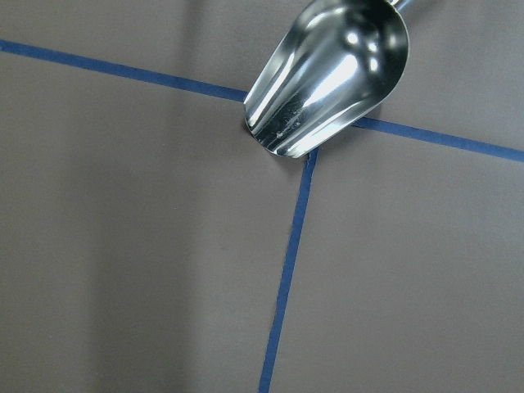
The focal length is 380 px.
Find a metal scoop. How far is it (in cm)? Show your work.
Position in the image: (341, 57)
Opposite edges: (282, 40), (377, 105)
Span in pixels = √((377 − 282)² + (105 − 40)²) = 115 px
Physical span ≈ 9.5 cm
Distance = focal length × physical span ÷ span in pixels = 380 × 9.5 ÷ 115 = 31.4 cm
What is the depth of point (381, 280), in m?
0.355
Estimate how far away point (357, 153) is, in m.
0.348
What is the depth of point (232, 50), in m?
0.337
